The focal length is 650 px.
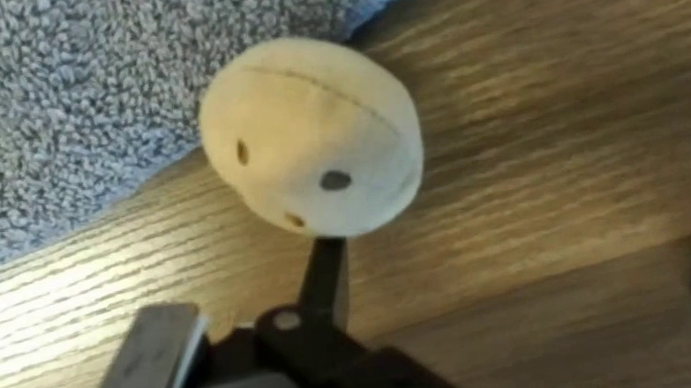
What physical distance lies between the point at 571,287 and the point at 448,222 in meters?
0.037

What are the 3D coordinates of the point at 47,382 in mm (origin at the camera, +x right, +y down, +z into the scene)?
(-98, 62, 228)

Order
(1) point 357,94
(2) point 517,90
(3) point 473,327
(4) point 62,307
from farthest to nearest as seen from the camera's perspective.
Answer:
(4) point 62,307, (3) point 473,327, (2) point 517,90, (1) point 357,94

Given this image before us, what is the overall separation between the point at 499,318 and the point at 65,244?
0.130m

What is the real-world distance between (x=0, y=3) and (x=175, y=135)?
0.169ft

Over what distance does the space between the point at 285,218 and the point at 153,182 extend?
60mm

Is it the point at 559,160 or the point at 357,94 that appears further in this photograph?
the point at 559,160

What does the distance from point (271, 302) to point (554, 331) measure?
0.081 metres

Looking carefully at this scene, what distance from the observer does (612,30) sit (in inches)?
5.60

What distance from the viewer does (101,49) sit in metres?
0.167

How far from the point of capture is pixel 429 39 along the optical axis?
0.509 feet

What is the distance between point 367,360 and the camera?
0.096m

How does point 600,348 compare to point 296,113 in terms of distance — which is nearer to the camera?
point 296,113

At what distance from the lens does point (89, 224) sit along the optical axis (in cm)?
19.9

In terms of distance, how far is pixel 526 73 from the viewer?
0.496 ft

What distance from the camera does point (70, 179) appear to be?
0.181 meters

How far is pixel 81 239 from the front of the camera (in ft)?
0.665

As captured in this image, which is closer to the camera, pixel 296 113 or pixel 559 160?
pixel 296 113

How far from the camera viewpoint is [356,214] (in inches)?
5.61

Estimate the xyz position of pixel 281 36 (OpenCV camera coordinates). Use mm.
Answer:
(-15, -37, 155)

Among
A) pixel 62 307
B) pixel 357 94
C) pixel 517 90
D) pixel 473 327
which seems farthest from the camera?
pixel 62 307

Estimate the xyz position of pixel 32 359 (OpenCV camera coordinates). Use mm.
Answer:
(-102, 54, 226)

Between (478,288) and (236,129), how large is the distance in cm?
7.9
